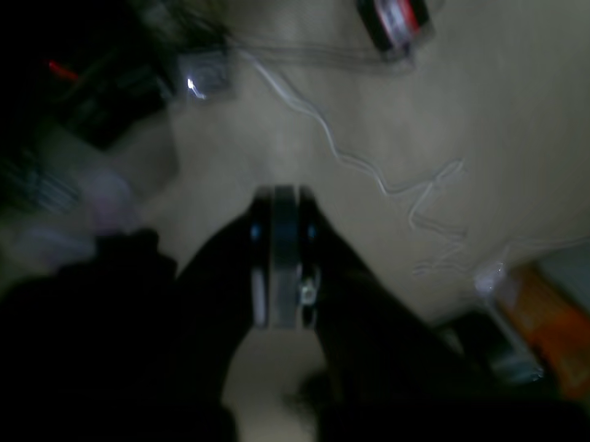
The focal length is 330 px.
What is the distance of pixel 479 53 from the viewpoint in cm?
23.9

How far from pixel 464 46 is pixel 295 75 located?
11.9cm

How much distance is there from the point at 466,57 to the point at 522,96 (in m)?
0.064

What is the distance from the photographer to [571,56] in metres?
0.252

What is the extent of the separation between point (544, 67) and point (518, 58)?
2.6 cm

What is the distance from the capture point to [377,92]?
0.245 meters

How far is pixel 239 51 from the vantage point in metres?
0.215

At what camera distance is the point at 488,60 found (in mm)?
243

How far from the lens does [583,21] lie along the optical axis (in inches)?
9.35

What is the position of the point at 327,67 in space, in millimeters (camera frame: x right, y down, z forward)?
(22, -105, 229)

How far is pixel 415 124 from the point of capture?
0.265 metres

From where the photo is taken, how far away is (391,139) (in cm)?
27.0

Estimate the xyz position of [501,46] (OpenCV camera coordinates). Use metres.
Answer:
(0.144, -0.122, 0.239)

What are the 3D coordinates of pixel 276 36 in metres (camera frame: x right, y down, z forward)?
(-0.012, -0.117, 0.213)

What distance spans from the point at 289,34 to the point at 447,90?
0.125 m

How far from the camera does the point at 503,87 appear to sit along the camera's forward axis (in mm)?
257

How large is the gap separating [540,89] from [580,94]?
0.126ft

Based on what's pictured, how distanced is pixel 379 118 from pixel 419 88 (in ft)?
0.111
